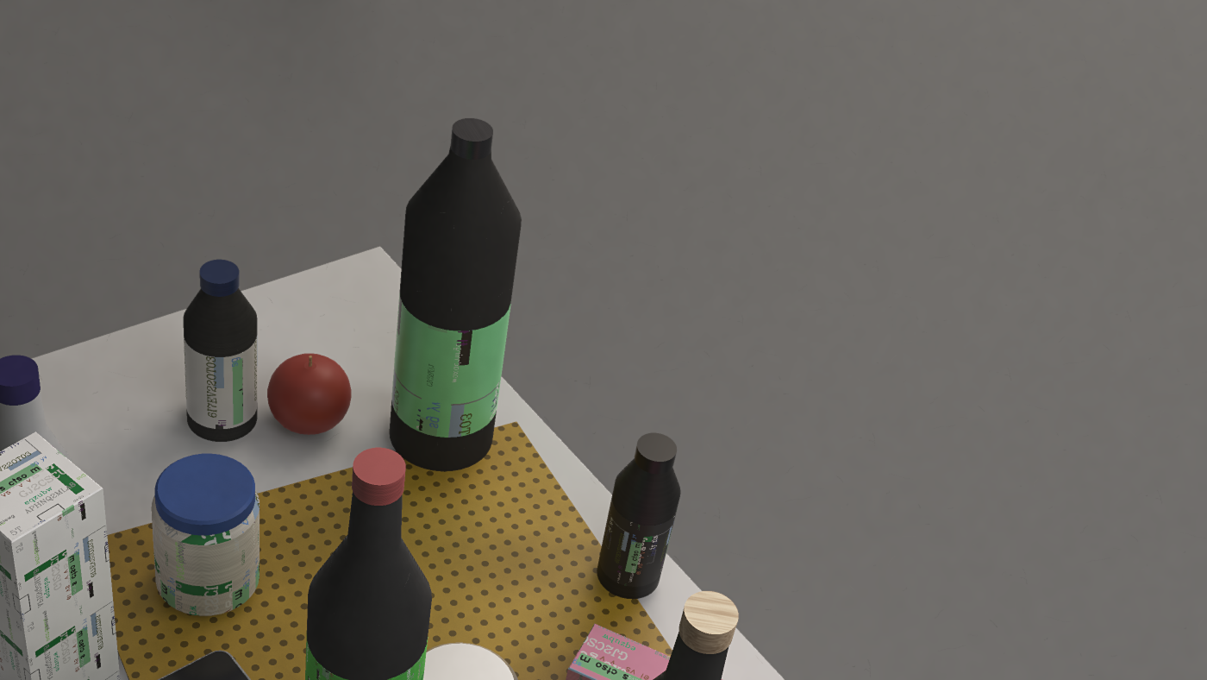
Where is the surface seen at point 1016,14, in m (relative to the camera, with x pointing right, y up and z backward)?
(0.980, 0.773, -3.848)

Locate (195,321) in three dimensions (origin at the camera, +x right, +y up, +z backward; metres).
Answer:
(-0.320, 0.015, -1.270)

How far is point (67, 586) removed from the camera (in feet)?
3.396

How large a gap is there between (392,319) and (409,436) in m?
0.186

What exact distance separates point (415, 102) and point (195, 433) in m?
1.945

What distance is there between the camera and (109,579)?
1.066 m

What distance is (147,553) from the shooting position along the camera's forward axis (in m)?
1.239

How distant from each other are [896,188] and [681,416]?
0.855 metres

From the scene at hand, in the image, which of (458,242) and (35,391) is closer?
(35,391)

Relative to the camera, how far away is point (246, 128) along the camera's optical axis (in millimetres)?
3063

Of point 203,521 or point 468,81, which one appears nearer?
point 203,521

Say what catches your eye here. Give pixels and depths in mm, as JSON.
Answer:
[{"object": "bottle", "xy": [221, 356], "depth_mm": 1280}]

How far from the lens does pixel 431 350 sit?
1.262 m

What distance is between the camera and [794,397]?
270.2 cm

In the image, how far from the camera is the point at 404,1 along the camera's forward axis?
3.498 metres

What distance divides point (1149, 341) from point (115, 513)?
2.182m

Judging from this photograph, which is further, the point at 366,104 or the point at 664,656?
the point at 366,104

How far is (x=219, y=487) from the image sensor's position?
1.160m
